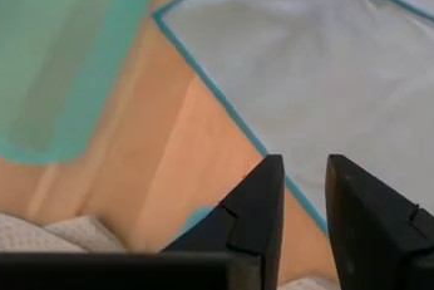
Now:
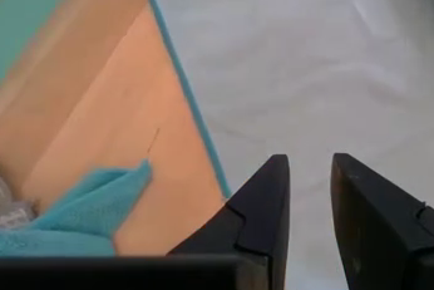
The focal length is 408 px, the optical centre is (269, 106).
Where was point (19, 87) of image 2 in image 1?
[108, 143]
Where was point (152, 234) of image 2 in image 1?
hidden
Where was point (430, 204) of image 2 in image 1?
out of view
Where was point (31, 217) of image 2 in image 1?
hidden
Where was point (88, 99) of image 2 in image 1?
[173, 143]
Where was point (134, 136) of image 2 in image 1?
[224, 172]
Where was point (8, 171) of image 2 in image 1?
[114, 226]
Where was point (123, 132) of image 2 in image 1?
[213, 170]
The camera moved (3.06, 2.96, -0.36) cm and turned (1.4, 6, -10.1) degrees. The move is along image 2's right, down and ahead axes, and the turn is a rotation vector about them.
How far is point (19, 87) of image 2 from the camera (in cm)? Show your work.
Same point in image 1: (108, 143)
Lens distortion: small
Corrected for the turn = (108, 143) rotated by (-1.4, -6, 10.1) degrees = (51, 121)
Shift in y = 121 - 87 = 34 px
Pixels from centre = 121 - 106 = 15 px
Depth = (focal length × move down - pixels from centre × move ahead) / shift = (408 × 2.96 - 15 × (-0.36)) / 34 = (1207.68 - (-5.4)) / 34 = 1213.08 / 34 = 35.7 cm
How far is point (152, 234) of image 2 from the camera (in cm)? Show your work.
Same point in image 1: hidden, so can't triangulate
Depth ≈ 33.6 cm
